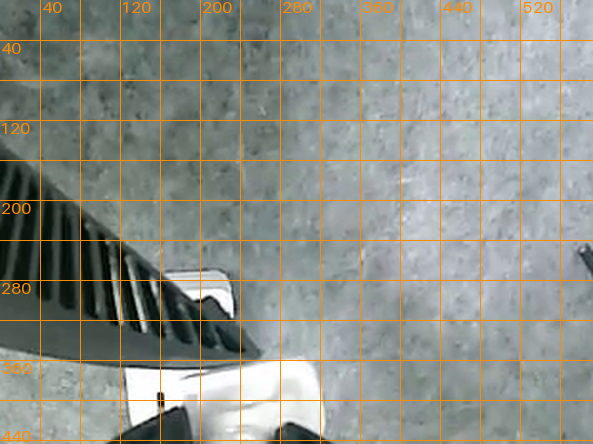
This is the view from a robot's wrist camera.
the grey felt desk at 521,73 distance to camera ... 9.6 in
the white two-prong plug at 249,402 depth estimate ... 5.4 in
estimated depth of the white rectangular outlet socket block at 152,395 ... 9.0 in
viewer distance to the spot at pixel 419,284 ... 9.9 in
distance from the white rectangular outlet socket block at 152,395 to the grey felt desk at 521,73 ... 5.3 in
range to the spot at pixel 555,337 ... 10.4 in
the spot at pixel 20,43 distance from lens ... 8.7 in
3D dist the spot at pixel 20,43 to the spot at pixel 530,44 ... 5.3 in
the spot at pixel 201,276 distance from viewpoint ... 9.2 in
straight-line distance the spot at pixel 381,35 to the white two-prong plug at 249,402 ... 5.0 in
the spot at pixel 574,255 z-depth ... 10.1 in
